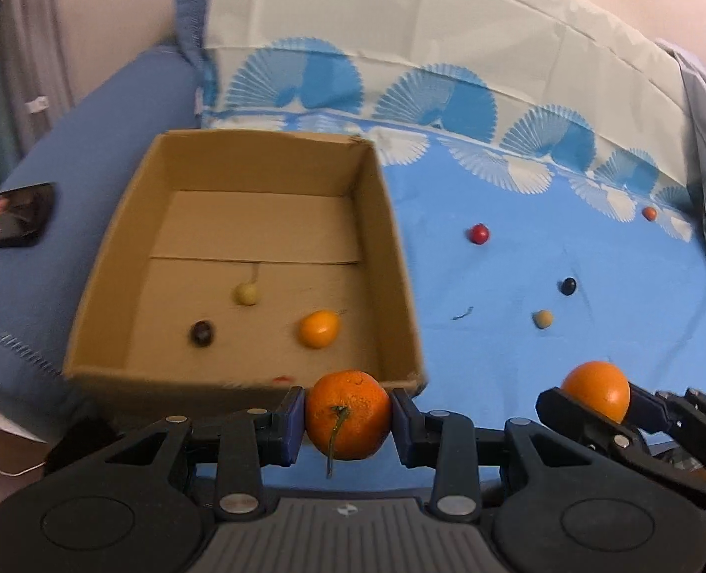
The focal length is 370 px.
- Point (289, 40): how much farther than point (400, 266)?
- Point (289, 40) sits 9.6 inches further back.
- Calculate the distance from point (400, 266) to point (289, 40).
- About 20.9 inches, straight-line.
- What is the depth value of point (70, 115)?
- About 14.8 inches from the camera.
